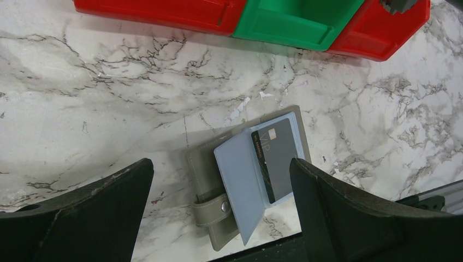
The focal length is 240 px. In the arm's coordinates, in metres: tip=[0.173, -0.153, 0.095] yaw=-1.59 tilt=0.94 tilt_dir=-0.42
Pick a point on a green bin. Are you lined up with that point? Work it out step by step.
Green bin: pixel (303, 24)
Spot straight below the gripper: (181, 151)
Offset right in the picture ≈ 0.106 m
Offset up in the picture ≈ 0.122 m
Picture right, in the arm's axes = (cos(yaw), sin(yaw)) = (cos(-1.59), sin(-1.59)) = (-0.019, -1.000)
Picture up, in the arm's axes = (-sin(yaw), cos(yaw)) = (1.000, -0.019)
Move = offset right × picture right + offset up × picture up = 0.106 × (-0.019, -1.000) + 0.122 × (1.000, -0.019) = (0.120, -0.108) m
New position = tip + move = (0.173, -0.153) + (0.120, -0.108) = (0.293, -0.261) m
Length of the move = √(0.120² + (-0.108)²) = 0.161 m
Lined up (within 0.02 m)? 0.161 ≥ 0.02, so no
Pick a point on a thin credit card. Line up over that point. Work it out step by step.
Thin credit card: pixel (272, 138)
Spot straight below the gripper: (181, 151)
Offset right in the picture ≈ 0.097 m
Offset up in the picture ≈ 0.010 m
Picture right, in the arm's axes = (cos(yaw), sin(yaw)) = (cos(-1.59), sin(-1.59)) = (-0.019, -1.000)
Picture up, in the arm's axes = (-sin(yaw), cos(yaw)) = (1.000, -0.019)
Move = offset right × picture right + offset up × picture up = 0.097 × (-0.019, -1.000) + 0.010 × (1.000, -0.019) = (0.008, -0.097) m
New position = tip + move = (0.173, -0.153) + (0.008, -0.097) = (0.181, -0.250) m
Length of the move = √(0.008² + (-0.097)²) = 0.097 m
Lined up before the move (within 0.02 m)? 0.097 ≥ 0.02, so no
